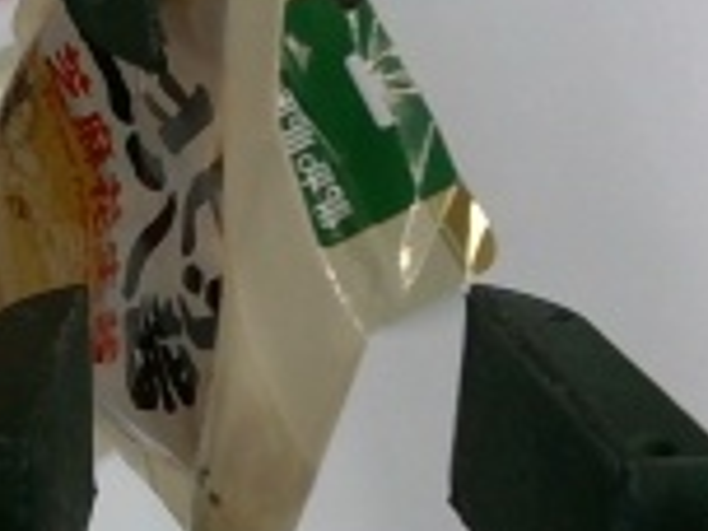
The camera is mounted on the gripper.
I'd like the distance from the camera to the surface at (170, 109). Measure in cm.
11.6
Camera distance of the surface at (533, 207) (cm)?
34.1
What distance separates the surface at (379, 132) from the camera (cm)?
30.8
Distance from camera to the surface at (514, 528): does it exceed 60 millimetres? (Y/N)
Y
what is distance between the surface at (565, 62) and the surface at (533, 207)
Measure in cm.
6.0
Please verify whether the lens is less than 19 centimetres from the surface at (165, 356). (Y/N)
Y
